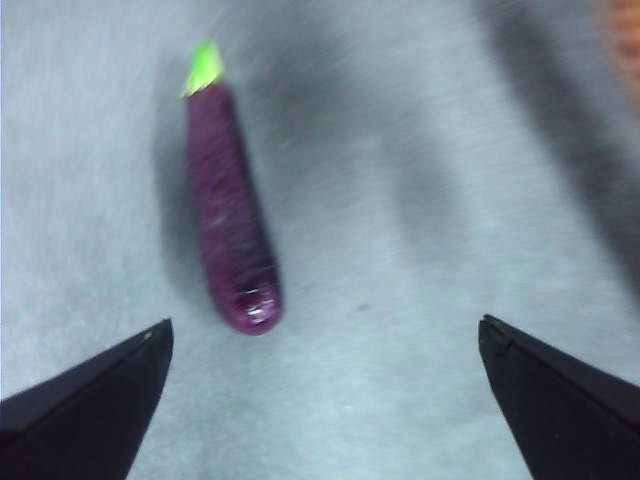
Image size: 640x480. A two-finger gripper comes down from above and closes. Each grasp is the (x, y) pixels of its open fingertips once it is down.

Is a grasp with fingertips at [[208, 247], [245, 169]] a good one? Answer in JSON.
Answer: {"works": false, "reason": "too_narrow"}

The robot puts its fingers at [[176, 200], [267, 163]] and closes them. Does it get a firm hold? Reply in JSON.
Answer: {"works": true}

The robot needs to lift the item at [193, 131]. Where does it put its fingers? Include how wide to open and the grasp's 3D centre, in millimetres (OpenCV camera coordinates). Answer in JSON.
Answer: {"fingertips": [[179, 193], [264, 172]], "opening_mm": 54, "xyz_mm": [-66, -36, 285]}

